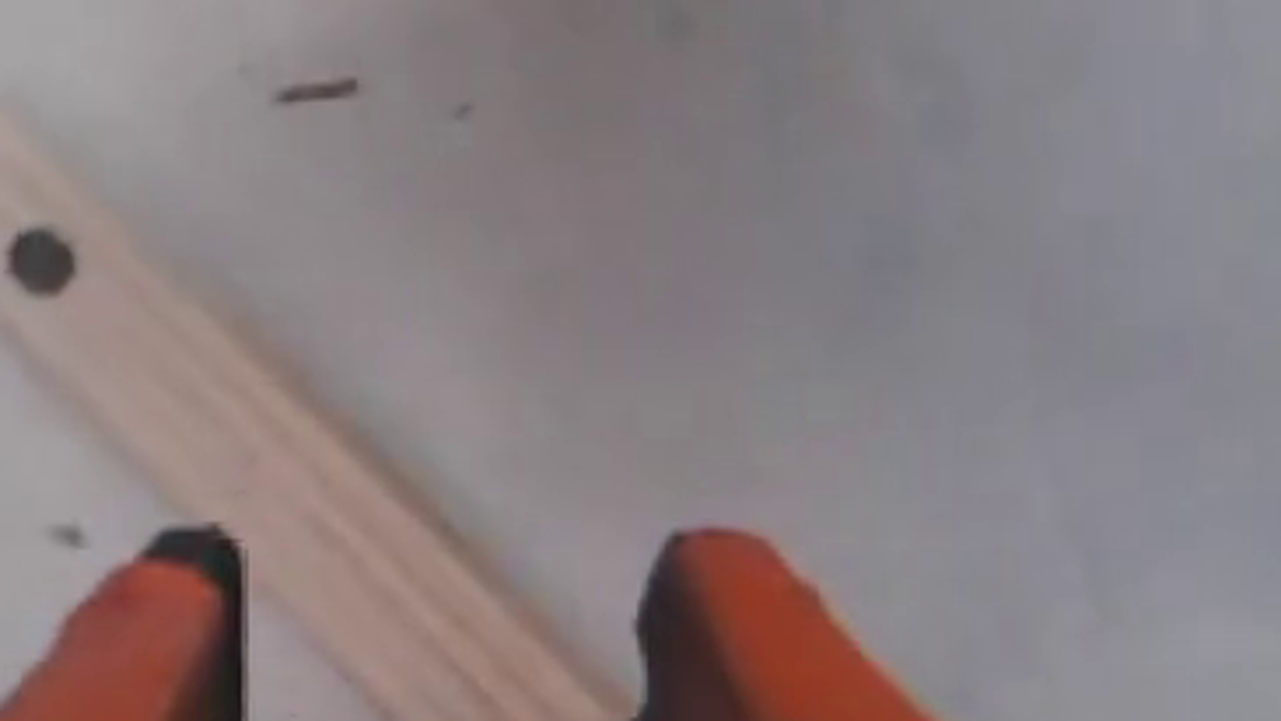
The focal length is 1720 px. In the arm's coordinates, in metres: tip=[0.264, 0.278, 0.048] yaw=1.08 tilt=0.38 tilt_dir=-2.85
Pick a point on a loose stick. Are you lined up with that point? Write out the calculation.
Loose stick: at (274, 484)
Where the gripper would land: (606, 462)
Gap right in the picture ≈ -0.036 m
Gap up in the picture ≈ -0.005 m
Picture right, in the arm's axes = (cos(yaw), sin(yaw)) = (cos(1.08), sin(1.08)) = (0.471, 0.882)
Picture up, in the arm's axes = (-sin(yaw), cos(yaw)) = (-0.882, 0.471)
Move = gap right × picture right + gap up × picture up = -0.036 × (0.471, 0.882) + (-0.005) × (-0.882, 0.471) = (-0.013, -0.034) m
Target = tip + move = (0.264, 0.278) + (-0.013, -0.034) = (0.251, 0.244) m
Length of the move = √((-0.013)² + (-0.034)²) = 0.036 m
Lined up (within 0.02 m)? 0.036 ≥ 0.02, so no
